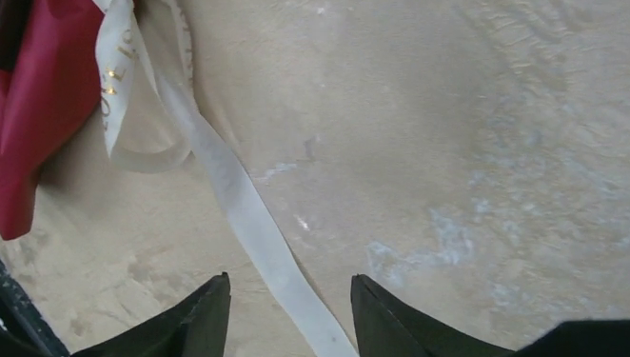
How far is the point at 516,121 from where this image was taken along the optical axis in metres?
0.202

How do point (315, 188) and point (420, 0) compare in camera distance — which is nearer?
point (420, 0)

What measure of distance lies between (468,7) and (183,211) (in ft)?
0.649

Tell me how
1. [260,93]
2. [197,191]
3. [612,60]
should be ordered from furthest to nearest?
1. [197,191]
2. [260,93]
3. [612,60]

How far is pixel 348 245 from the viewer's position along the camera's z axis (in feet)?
0.772

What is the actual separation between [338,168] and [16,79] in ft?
0.568

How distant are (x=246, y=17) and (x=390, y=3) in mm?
79

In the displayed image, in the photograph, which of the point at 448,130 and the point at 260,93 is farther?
the point at 260,93

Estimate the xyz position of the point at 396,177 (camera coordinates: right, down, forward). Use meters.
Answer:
(0.043, 0.000, 0.222)

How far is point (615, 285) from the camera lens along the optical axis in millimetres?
203

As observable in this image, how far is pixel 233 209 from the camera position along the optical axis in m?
0.251

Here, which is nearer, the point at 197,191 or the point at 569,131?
the point at 569,131

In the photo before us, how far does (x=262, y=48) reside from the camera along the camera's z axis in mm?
229

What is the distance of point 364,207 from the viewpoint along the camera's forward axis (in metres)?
0.229

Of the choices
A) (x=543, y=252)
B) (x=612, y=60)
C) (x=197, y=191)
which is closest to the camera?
(x=612, y=60)

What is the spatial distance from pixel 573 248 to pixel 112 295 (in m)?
0.289

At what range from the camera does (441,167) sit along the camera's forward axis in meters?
0.215

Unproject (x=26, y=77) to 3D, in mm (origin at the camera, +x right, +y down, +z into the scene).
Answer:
(-147, -51, 202)

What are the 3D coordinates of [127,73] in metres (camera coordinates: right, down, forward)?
(-0.085, -0.048, 0.184)

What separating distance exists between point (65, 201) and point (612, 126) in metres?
0.331

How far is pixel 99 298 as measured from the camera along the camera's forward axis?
11.53 inches

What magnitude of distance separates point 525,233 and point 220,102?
0.588 ft

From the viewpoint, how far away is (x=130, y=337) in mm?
82
